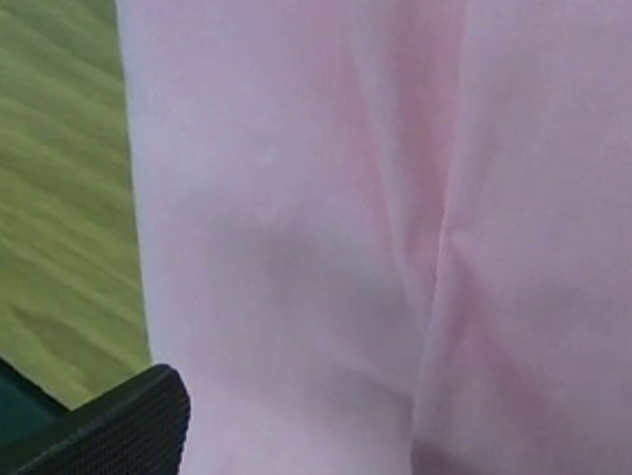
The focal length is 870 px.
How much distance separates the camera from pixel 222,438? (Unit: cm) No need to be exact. approx. 21 centimeters
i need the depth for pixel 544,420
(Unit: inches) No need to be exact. approx. 6 inches
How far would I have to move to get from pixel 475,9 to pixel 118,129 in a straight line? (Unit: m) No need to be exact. approx. 0.10 meters
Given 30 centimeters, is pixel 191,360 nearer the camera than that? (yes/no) yes
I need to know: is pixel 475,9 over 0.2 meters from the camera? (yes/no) no
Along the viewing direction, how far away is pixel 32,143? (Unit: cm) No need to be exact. approx. 24 centimeters
